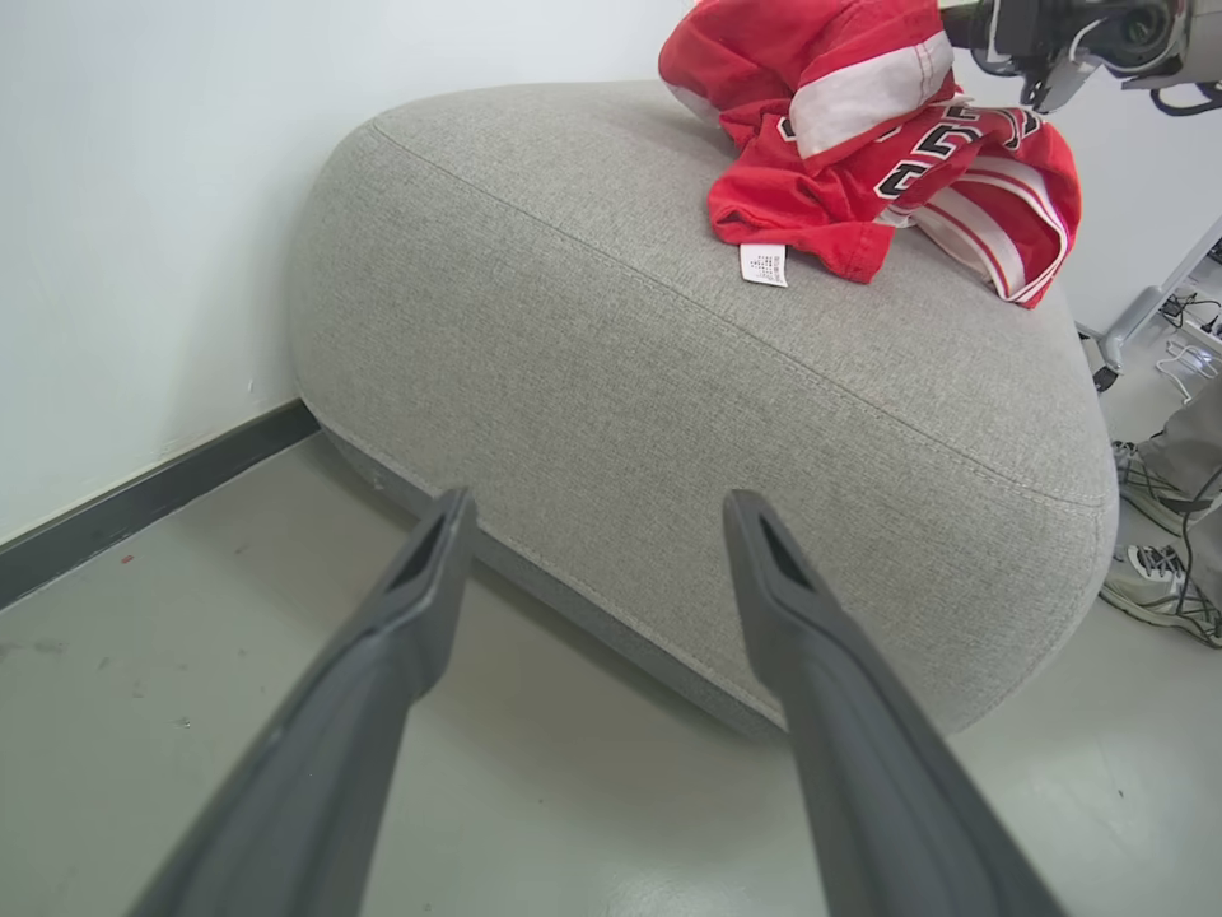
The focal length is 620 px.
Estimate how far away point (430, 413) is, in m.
0.407
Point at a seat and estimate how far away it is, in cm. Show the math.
Position in the image: (609, 357)
Endpoints: (302, 208), (1092, 600)
Apparent size = sqrt((1092 - 302)^2 + (600 - 208)^2) = 882 px
Physical size: about 51.9 cm
Depth = focal length * physical size / apparent size = 620 * 51.9 / 882 = 36.5 cm
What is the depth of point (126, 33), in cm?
29.1
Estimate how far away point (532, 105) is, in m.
0.420
